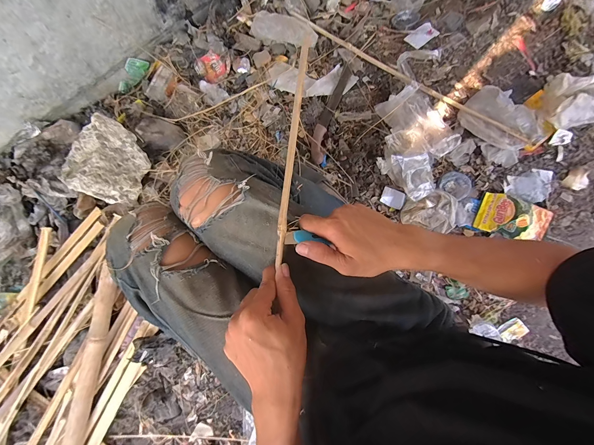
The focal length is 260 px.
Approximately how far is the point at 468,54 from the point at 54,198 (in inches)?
53.58

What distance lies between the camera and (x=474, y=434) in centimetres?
23.9

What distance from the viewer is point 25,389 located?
0.643 metres

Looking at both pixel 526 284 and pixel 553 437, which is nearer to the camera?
pixel 553 437

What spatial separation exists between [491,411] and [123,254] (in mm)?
426

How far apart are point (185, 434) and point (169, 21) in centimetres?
120.4

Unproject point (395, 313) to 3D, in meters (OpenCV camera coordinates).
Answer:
(0.142, 0.130, 0.376)

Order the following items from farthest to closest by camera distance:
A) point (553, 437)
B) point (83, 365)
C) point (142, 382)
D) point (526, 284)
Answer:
1. point (142, 382)
2. point (83, 365)
3. point (526, 284)
4. point (553, 437)

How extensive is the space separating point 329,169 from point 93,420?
0.920 m

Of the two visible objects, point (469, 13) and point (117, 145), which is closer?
point (117, 145)

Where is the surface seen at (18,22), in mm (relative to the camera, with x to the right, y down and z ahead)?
(-640, -460, 605)

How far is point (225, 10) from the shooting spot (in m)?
0.883

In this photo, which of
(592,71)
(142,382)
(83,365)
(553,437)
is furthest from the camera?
(592,71)

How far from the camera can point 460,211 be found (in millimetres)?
794

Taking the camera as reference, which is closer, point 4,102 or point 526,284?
point 526,284

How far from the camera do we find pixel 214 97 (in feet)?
2.933

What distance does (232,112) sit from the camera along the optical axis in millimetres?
877

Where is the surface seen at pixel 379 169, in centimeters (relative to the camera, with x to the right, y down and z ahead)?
(25.8, -16.6, 82.1)

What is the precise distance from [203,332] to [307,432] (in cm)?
19.9

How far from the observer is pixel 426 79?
0.874 meters

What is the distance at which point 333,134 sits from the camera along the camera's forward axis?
0.860m

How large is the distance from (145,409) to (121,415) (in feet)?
0.228

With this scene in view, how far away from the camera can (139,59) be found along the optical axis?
85.2 centimetres
